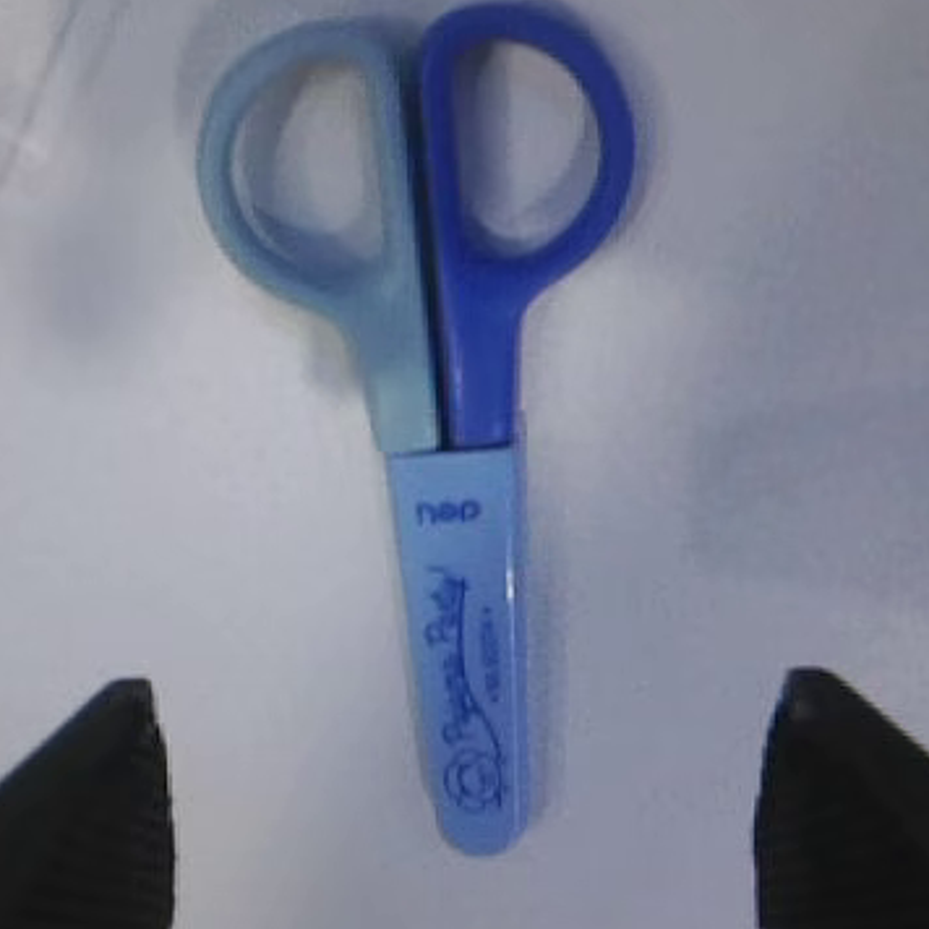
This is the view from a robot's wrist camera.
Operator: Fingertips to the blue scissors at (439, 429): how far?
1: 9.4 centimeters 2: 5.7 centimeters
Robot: 2
